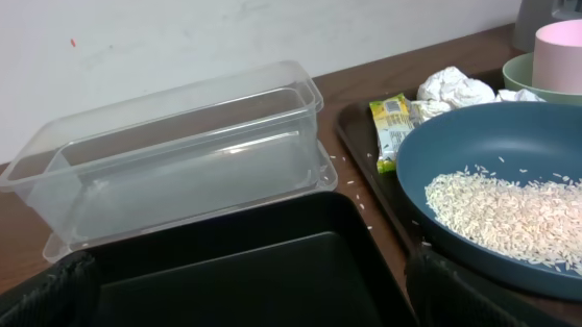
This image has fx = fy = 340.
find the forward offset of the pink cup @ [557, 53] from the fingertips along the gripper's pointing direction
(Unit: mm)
258 mm.
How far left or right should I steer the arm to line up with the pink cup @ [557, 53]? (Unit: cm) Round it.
Right: 29 cm.
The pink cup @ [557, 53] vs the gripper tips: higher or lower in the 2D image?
Higher.
